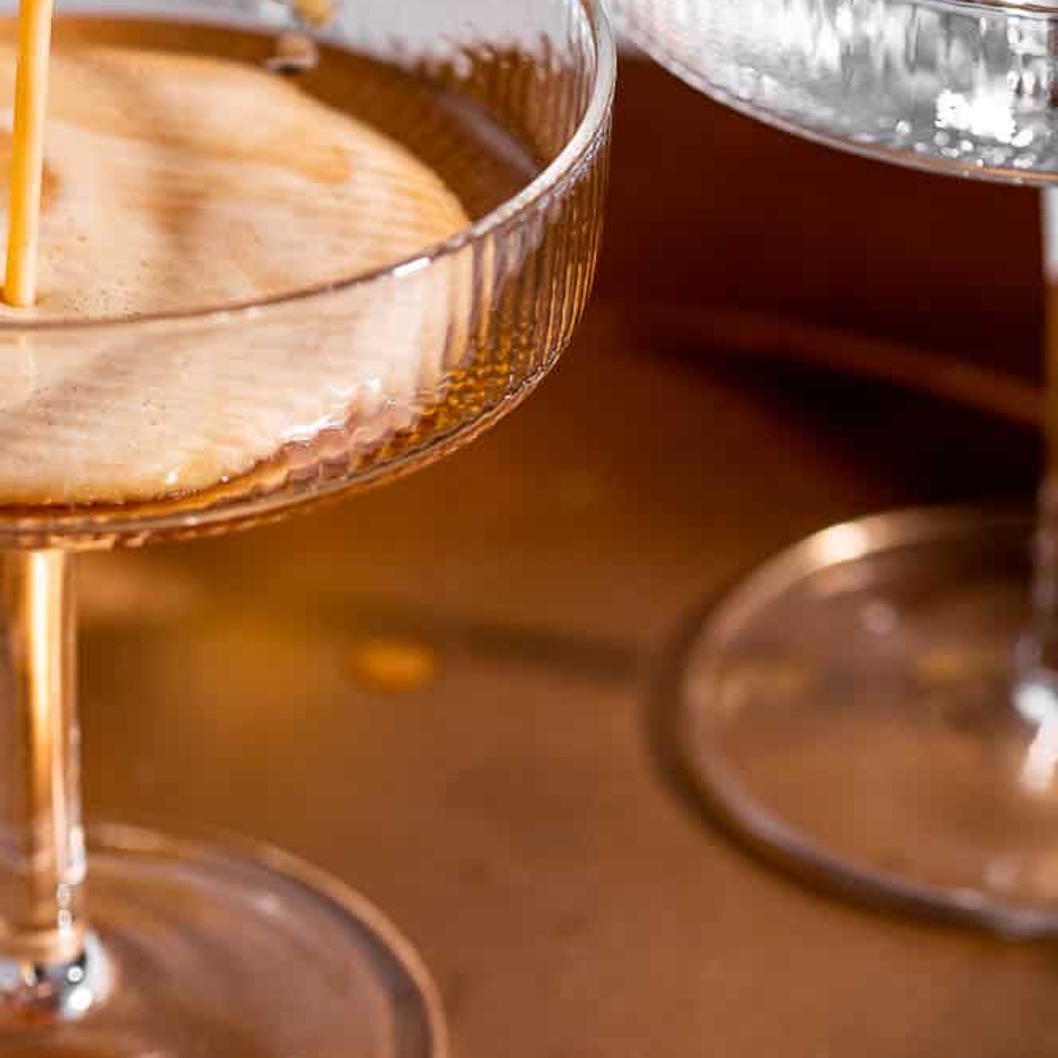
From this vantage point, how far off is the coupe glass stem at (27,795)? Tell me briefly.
The depth is 0.555 m.
